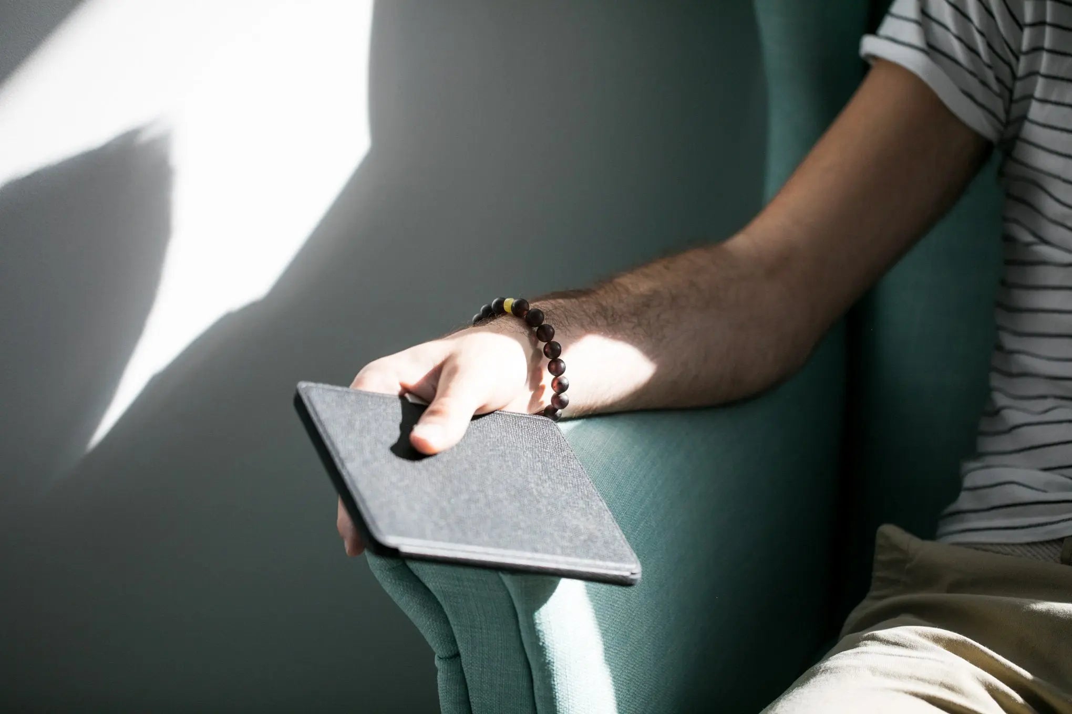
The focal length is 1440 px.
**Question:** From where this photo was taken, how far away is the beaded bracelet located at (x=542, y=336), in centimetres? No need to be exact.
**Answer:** Roughly 76 cm.

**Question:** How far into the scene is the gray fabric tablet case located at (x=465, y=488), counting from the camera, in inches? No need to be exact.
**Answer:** The gray fabric tablet case located at (x=465, y=488) sits about 25 in away.

